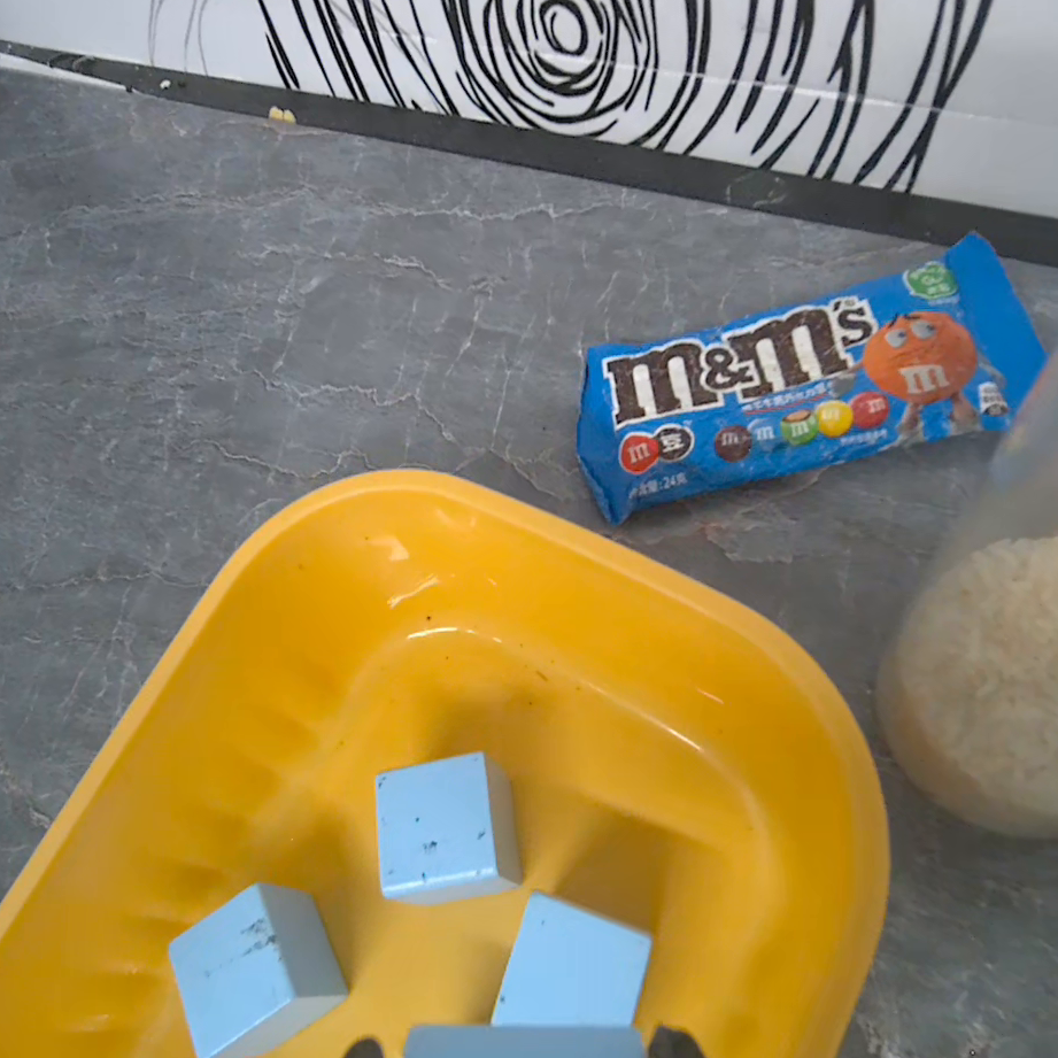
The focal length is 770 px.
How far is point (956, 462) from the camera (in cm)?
22.8
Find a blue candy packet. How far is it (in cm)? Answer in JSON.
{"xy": [910, 362], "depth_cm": 22.6}
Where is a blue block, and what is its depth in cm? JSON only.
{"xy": [442, 802], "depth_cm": 19.4}
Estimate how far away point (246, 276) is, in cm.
32.5
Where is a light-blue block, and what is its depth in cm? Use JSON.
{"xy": [252, 960], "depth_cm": 19.3}
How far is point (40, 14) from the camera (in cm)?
44.2
